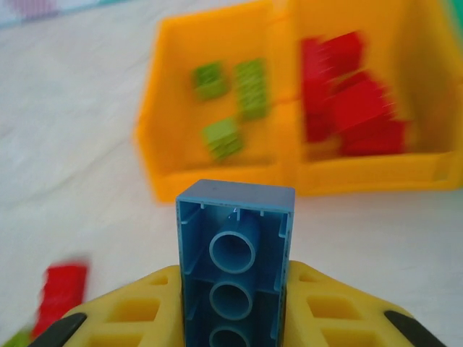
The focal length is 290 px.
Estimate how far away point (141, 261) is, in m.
0.268
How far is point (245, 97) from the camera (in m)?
0.287
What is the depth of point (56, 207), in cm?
32.1
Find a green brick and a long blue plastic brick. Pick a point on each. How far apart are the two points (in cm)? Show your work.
Green brick: at (207, 76), depth ≈ 31.7 cm
Long blue plastic brick: at (235, 225), depth ≈ 7.7 cm
Difference in the image plane ≈ 12.6 cm
Depth difference = 31.7 − 7.7 = 24.0 cm
Straight-line distance = √(difference in the image plane² + depth difference²) = √(12.6² + 24.0²) = 27.1 cm
